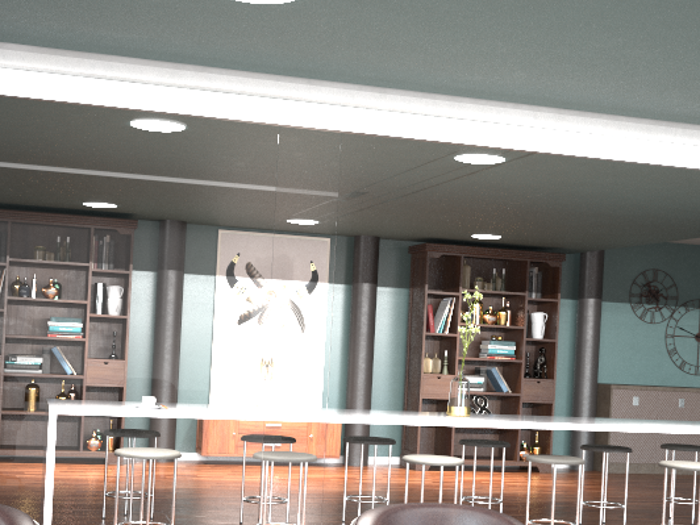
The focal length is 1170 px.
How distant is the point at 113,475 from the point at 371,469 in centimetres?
606

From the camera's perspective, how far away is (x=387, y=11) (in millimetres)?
3363

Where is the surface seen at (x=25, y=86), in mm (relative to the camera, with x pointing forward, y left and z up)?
(4096, 1119, 605)

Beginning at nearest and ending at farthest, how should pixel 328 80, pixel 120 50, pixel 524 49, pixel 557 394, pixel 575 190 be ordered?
1. pixel 524 49
2. pixel 120 50
3. pixel 328 80
4. pixel 575 190
5. pixel 557 394

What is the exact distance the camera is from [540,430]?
1063cm

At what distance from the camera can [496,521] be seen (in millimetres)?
2377

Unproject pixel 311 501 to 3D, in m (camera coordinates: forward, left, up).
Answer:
(4.33, 0.15, -0.90)

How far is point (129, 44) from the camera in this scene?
3909 millimetres

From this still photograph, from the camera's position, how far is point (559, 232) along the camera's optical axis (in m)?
9.15

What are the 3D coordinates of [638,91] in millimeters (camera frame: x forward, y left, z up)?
(4182, -1025, 604)

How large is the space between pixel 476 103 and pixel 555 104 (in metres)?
0.30

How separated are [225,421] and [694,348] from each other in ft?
26.8

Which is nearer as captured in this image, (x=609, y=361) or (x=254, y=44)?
(x=254, y=44)

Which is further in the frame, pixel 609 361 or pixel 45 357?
pixel 609 361

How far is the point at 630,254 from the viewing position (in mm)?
11286

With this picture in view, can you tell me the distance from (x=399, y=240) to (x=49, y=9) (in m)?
7.19

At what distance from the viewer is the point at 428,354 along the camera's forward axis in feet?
34.7

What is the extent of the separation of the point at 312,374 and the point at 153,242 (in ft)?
2.49

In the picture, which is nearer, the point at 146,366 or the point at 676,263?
the point at 146,366

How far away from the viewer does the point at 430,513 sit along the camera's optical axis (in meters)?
2.39

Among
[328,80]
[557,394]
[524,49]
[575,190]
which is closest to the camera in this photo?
[524,49]

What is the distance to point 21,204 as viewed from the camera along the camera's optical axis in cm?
409

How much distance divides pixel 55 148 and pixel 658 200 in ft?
13.4
